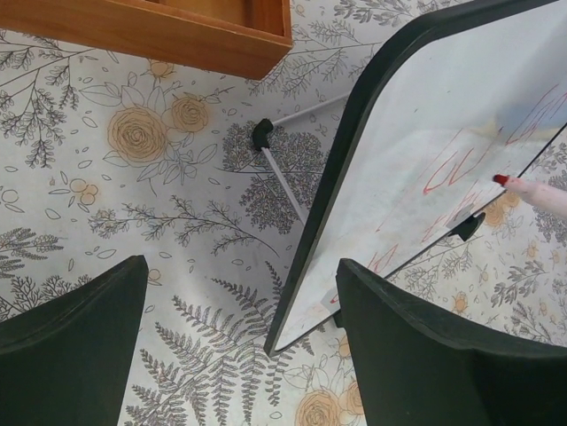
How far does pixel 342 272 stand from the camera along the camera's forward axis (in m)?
0.144

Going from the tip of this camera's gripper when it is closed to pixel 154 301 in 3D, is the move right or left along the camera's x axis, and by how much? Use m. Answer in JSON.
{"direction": "left", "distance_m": 0.065}

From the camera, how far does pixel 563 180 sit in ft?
1.662

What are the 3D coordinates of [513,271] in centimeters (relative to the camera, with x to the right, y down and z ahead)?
(24.2, 6.2, 42.4)

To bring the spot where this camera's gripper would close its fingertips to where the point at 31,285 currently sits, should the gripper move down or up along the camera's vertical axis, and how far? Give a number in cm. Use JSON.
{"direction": "down", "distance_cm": 2.0}

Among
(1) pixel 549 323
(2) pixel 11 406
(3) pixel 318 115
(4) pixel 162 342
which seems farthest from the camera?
(1) pixel 549 323

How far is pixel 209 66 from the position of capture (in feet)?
0.898

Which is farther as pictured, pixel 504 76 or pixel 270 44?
pixel 270 44

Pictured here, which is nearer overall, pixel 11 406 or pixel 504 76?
pixel 11 406

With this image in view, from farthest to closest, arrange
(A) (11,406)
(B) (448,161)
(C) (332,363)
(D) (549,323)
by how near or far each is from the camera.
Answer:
(D) (549,323) → (C) (332,363) → (B) (448,161) → (A) (11,406)

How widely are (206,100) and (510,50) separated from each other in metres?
0.194

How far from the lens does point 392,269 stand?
0.294 m

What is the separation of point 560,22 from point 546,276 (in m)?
0.389

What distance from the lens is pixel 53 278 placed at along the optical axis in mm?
206

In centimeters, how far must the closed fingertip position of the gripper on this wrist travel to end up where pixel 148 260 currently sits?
11.2

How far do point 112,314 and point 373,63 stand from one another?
9.8 centimetres

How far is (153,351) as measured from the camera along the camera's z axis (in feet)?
0.743

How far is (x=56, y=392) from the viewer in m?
0.073

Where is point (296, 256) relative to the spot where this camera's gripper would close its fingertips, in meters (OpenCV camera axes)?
(0.021, -0.003, 0.007)

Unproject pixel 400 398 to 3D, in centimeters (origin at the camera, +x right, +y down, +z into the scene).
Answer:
(2.7, 4.4, 9.1)

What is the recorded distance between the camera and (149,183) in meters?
0.243

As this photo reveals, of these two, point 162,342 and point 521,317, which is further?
point 521,317

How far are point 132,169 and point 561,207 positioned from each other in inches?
8.60

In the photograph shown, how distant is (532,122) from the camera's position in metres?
0.242

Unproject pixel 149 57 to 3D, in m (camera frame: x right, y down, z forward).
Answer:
(-0.094, -0.108, 0.257)

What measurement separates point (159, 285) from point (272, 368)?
99 millimetres

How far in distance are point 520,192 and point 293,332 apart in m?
0.143
